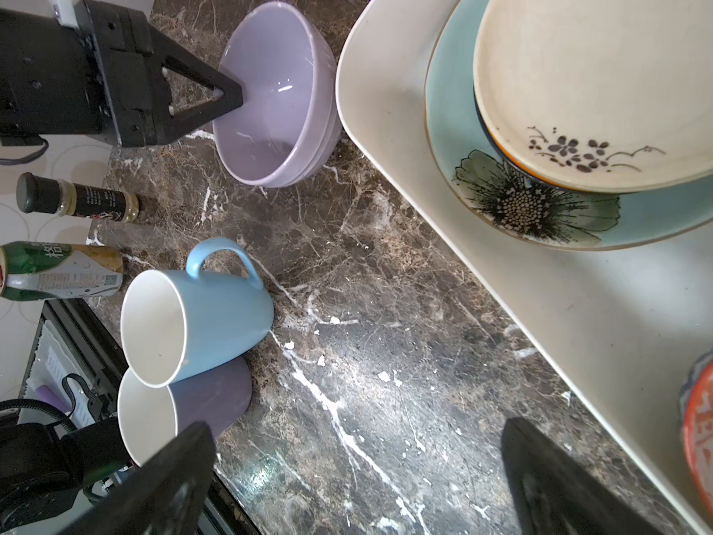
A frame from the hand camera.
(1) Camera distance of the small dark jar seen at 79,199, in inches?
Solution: roughly 14.0 inches
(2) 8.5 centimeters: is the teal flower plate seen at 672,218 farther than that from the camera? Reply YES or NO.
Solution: YES
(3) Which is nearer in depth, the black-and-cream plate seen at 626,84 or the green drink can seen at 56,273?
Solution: the black-and-cream plate
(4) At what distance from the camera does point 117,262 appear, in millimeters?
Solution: roughly 413 millimeters
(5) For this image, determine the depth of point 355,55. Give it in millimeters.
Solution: roughly 190 millimeters
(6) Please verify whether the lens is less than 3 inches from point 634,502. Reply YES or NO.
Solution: NO
